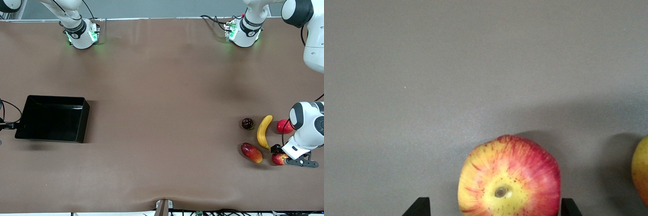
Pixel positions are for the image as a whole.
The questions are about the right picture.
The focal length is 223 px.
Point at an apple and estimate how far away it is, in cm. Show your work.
Position in the image: (509, 198)
Endpoints: (458, 190), (560, 190)
Apparent size = 560 - 458 = 102 px
Physical size: about 6.3 cm
Depth = focal length * physical size / apparent size = 223 * 6.3 / 102 = 13.8 cm
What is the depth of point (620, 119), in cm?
18.2
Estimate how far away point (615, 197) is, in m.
0.182
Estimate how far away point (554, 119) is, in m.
0.191
